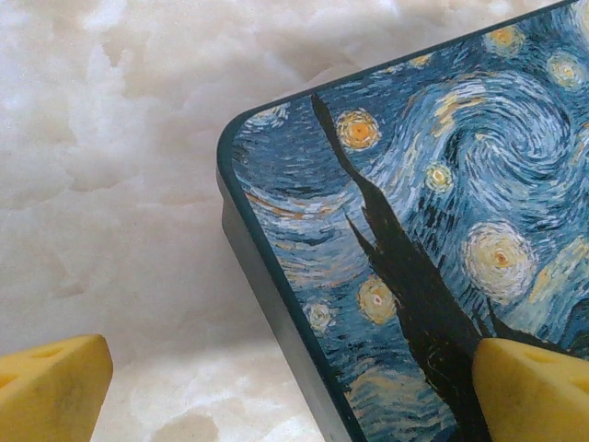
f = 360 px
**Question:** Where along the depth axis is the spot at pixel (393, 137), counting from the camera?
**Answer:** about 10.6 centimetres

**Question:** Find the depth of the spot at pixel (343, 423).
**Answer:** about 8.4 centimetres

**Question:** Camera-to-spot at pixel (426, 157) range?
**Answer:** about 10.6 centimetres

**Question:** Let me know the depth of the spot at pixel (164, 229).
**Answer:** about 15.9 centimetres

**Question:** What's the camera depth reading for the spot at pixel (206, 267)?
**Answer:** about 15.9 centimetres

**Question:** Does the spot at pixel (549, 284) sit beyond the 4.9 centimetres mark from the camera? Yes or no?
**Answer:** yes

